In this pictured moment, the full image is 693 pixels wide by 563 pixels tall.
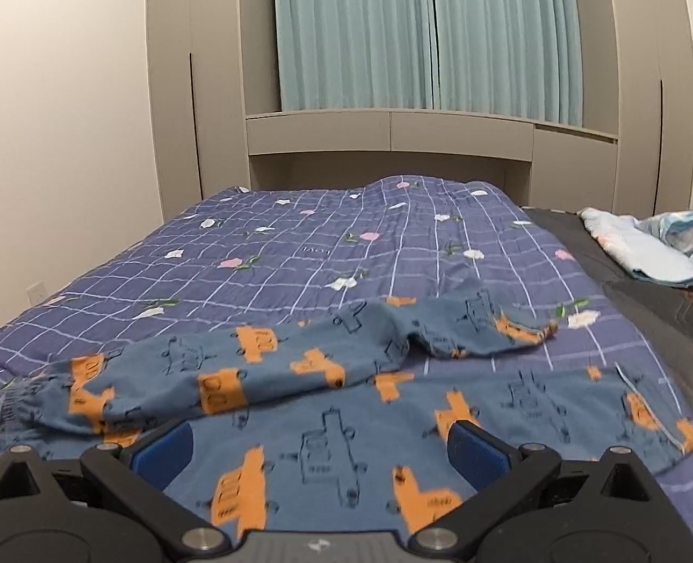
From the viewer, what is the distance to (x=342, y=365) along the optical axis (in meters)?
0.37

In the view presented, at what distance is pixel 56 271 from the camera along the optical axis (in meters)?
1.34

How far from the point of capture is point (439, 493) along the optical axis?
24.2 centimetres

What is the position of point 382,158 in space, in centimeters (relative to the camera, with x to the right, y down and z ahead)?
(18.3, -62.0, 194.3)

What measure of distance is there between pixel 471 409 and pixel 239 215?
89.8cm

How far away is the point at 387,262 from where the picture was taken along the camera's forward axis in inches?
26.37

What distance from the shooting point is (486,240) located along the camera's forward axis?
0.78 meters

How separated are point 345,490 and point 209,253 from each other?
2.105 feet

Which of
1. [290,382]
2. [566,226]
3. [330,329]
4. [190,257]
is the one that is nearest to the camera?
[290,382]

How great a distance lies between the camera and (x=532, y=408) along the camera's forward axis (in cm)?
32.0

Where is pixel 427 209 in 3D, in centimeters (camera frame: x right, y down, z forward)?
(21.0, -19.0, 101.5)

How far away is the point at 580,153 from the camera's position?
64.87 inches

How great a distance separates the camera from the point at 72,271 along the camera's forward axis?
143.6 centimetres

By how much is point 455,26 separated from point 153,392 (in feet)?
7.82

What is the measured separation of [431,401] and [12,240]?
5.096ft

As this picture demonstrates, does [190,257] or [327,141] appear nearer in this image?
[190,257]

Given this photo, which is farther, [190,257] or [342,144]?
[342,144]

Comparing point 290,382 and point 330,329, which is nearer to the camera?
point 290,382

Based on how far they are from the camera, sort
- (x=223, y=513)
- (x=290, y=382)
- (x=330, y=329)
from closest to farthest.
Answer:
1. (x=223, y=513)
2. (x=290, y=382)
3. (x=330, y=329)

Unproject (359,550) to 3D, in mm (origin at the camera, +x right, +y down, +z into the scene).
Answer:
(2, 39, 49)

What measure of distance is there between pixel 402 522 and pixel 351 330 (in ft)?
0.82

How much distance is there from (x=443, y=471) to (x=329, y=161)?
190.5cm

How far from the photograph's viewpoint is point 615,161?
5.302 ft
